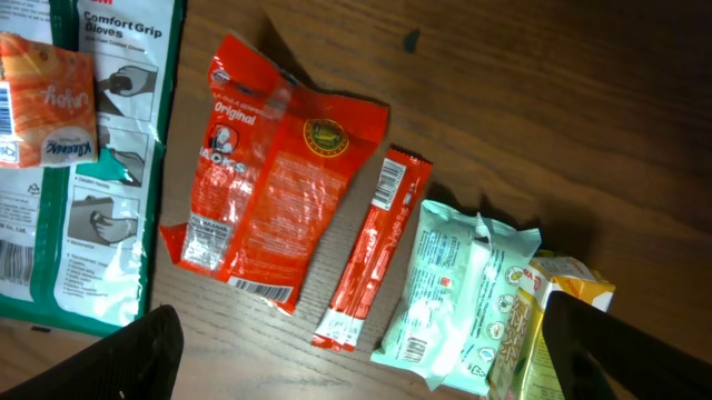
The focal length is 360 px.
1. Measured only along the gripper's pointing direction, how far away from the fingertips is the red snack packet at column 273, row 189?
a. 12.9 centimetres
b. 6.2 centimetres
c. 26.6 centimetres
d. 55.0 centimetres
a.
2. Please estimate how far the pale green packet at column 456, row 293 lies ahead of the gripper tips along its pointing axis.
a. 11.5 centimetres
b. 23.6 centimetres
a.
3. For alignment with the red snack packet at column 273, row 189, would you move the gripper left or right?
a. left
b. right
a.
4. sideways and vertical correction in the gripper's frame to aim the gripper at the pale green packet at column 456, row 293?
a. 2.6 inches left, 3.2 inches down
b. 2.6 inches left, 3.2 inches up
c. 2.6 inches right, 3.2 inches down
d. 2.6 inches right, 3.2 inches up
c.
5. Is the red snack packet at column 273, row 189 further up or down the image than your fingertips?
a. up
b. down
a.
